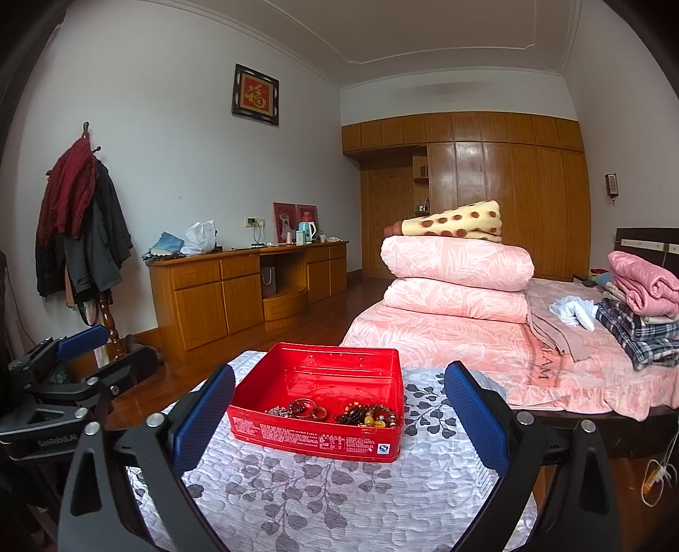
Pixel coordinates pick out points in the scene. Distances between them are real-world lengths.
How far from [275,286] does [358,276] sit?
223.2 centimetres

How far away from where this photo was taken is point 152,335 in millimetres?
1614

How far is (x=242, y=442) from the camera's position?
12.48 inches

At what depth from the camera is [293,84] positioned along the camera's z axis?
256.7 cm

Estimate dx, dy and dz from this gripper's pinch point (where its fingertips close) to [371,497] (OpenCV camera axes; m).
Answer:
(0.035, 0.205, 0.102)

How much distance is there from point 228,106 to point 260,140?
0.549 meters

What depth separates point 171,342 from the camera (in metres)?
1.576

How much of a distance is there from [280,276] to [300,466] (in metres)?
2.347

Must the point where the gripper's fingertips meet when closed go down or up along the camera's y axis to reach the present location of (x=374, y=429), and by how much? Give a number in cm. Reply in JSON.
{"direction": "down", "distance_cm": 13.0}

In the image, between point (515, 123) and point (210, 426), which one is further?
point (515, 123)

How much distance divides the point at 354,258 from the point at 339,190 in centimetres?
115.6

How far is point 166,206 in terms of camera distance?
1647 mm

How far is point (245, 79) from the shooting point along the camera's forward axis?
6.447 ft

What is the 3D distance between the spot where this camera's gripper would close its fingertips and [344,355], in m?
0.389

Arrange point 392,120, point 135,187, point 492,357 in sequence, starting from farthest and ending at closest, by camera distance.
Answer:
point 392,120 → point 135,187 → point 492,357

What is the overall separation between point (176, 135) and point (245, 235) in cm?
120.0

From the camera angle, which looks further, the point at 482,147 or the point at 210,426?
the point at 482,147

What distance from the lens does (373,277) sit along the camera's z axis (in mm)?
4276

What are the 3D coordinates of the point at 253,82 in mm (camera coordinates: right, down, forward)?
(-933, -2253, 2066)

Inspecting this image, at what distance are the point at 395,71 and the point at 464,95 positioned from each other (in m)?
1.090

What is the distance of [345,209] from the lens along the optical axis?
155.10 inches

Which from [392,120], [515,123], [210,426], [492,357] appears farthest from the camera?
[392,120]

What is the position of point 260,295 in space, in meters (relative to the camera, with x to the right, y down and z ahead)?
(-0.636, 0.047, 2.032)

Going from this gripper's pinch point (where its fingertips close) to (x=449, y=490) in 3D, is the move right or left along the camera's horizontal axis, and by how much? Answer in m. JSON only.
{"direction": "right", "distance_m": 0.131}

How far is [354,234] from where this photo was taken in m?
4.262

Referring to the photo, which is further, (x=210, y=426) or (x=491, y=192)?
(x=491, y=192)

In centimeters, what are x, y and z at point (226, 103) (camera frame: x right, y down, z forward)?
(-109.8, -180.7, 189.1)
